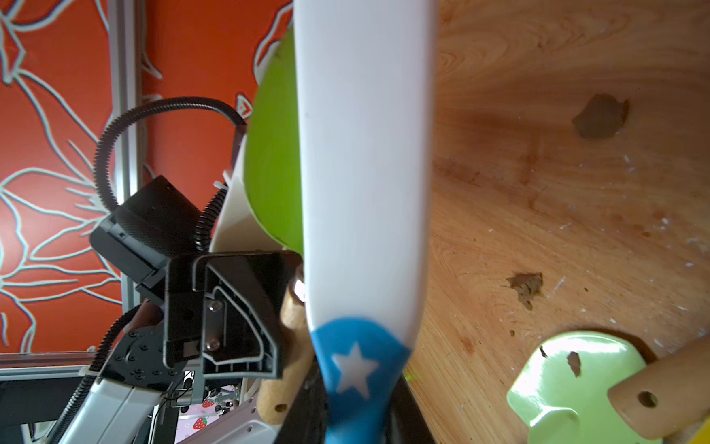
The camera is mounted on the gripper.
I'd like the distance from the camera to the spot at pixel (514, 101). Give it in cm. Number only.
26.0
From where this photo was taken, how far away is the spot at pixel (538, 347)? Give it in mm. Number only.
207
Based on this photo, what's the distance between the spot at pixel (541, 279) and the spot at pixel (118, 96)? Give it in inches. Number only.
22.9
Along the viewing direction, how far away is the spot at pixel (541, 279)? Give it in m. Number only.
0.216
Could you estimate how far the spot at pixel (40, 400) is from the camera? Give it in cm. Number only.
57.5
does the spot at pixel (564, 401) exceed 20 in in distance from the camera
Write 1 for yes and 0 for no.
0
